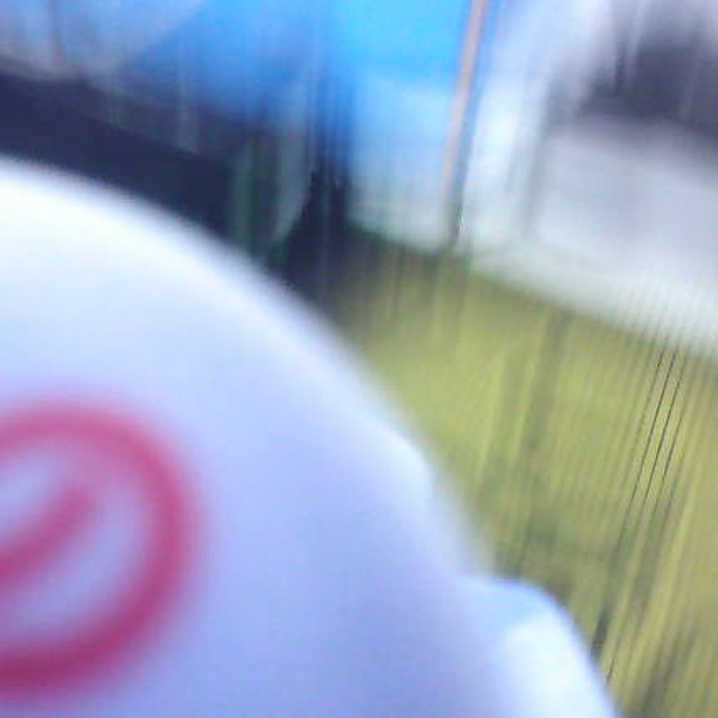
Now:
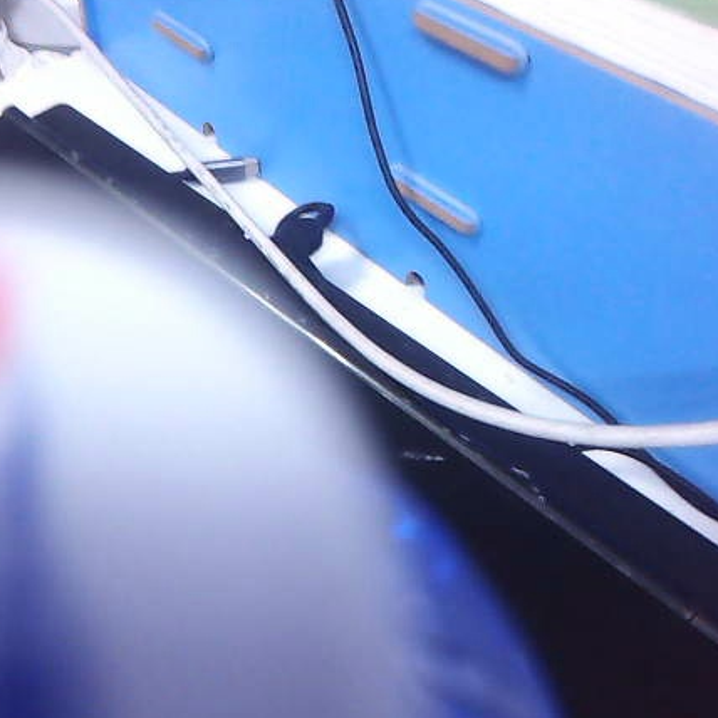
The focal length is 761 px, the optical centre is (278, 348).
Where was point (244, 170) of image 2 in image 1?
out of view
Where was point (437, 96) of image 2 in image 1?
out of view
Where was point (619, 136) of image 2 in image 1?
out of view
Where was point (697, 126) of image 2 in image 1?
out of view
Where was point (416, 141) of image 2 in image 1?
out of view
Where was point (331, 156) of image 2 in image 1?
out of view
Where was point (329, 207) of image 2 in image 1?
out of view
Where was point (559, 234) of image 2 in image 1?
out of view
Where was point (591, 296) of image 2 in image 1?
out of view
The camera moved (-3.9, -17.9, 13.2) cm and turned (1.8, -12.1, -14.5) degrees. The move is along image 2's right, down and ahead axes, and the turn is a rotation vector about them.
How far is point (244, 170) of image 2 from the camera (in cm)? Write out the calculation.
Same point in image 1: out of view, so can't triangulate
Depth by eye ≈ 35.0 cm
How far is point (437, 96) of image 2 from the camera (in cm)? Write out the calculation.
Same point in image 1: out of view, so can't triangulate
Depth by eye ≈ 25.1 cm
